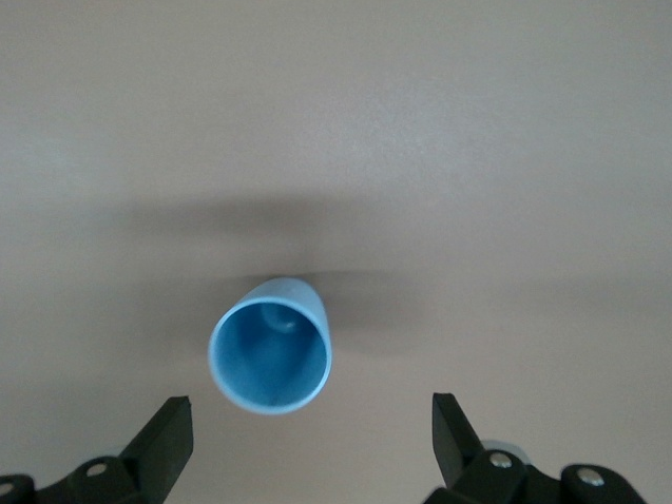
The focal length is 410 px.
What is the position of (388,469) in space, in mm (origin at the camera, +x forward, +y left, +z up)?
(384, -50, -207)

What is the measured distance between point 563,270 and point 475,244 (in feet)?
0.263

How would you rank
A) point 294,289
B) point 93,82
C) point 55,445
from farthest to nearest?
point 55,445 > point 93,82 > point 294,289

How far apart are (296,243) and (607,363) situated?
0.296 metres

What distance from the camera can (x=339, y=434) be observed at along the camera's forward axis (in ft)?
1.241

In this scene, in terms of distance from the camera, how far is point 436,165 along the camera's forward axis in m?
0.332

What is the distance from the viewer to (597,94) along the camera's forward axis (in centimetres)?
31.8

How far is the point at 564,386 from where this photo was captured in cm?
36.5

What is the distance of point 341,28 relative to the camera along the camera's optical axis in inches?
12.34

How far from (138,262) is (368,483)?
0.969 feet

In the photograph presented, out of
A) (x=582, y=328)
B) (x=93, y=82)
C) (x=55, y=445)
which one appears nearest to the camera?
(x=93, y=82)

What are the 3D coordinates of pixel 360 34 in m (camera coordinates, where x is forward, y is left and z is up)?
(0.314, -0.019, 0.168)

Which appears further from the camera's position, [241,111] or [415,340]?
[415,340]

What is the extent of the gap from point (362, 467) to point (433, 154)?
0.964 ft

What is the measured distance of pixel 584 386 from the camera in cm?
36.4

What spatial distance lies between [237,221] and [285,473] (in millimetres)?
244

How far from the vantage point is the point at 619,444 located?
374mm

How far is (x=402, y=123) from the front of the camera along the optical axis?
0.326 m

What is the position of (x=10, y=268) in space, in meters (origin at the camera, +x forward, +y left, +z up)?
(0.354, 0.284, -0.014)

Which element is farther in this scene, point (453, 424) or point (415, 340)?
point (415, 340)

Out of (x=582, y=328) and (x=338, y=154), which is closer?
(x=338, y=154)

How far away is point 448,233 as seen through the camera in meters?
0.343

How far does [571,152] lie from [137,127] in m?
0.352
